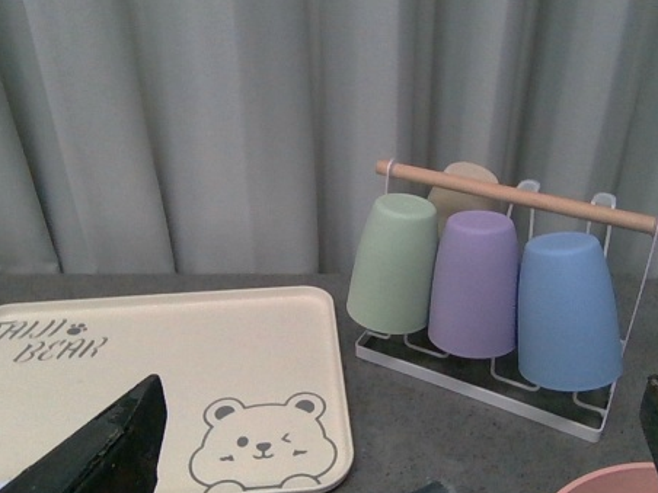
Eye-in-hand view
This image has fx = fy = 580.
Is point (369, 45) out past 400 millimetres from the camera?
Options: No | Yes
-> Yes
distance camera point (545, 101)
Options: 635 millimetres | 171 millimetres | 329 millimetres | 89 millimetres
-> 635 millimetres
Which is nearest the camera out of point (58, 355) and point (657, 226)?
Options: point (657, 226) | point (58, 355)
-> point (657, 226)
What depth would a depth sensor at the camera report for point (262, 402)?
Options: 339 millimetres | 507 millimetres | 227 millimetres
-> 507 millimetres
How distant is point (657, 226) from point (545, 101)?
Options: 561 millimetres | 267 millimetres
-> 267 millimetres
